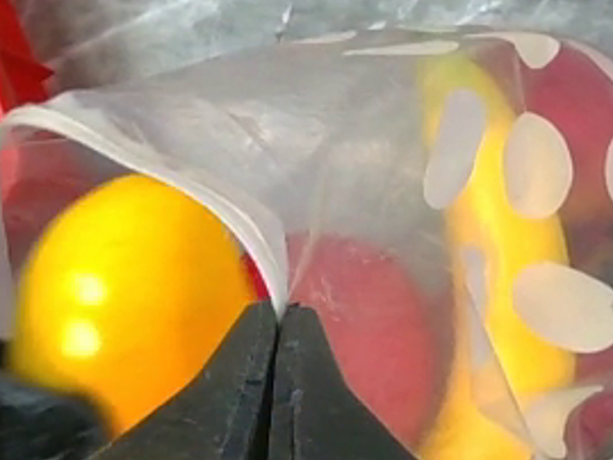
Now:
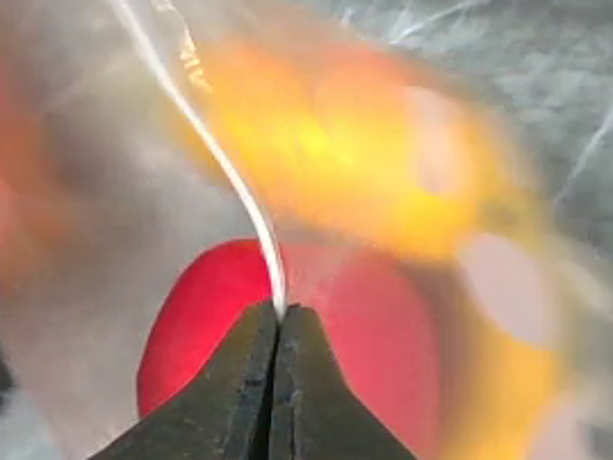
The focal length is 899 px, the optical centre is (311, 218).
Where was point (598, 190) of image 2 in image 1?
out of view
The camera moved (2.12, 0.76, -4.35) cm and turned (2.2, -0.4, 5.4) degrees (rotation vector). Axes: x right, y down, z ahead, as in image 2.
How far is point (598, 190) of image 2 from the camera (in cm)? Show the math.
In image 1: out of view, so can't triangulate
Depth ≈ 37.9 cm
